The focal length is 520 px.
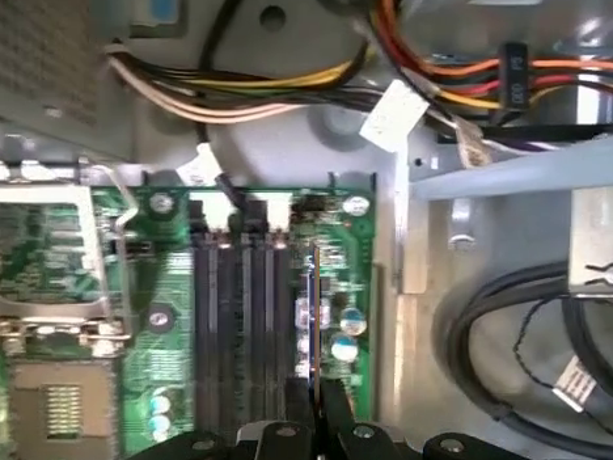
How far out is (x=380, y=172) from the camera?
0.204 m

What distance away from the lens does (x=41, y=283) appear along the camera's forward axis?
0.621 feet

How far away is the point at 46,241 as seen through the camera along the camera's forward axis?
18.9 cm

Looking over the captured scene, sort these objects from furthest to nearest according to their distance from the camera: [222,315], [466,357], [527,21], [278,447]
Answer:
1. [466,357]
2. [222,315]
3. [527,21]
4. [278,447]

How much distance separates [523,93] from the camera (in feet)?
0.552

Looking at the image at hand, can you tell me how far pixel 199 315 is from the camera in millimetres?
189

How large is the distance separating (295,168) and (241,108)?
0.031m

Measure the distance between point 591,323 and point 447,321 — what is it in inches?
2.25

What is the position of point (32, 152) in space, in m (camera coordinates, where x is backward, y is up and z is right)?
(-0.147, 0.023, -0.080)

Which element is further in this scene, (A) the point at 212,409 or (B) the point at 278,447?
(A) the point at 212,409

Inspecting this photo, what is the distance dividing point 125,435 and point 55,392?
31 millimetres

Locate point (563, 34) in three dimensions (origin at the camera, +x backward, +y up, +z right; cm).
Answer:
(-16.7, 6.1, 8.0)

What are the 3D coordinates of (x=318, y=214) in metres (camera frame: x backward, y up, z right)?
(-0.194, 0.006, 0.004)

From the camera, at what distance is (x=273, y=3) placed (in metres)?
0.200

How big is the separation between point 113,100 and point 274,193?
0.065m

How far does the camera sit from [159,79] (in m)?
0.180

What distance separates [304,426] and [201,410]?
77mm

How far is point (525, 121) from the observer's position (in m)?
0.198

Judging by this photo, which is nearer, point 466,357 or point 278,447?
point 278,447

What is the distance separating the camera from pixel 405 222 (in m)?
0.200

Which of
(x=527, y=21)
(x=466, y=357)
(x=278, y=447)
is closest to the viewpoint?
(x=278, y=447)

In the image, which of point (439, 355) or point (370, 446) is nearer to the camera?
point (370, 446)

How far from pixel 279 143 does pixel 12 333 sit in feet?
0.407
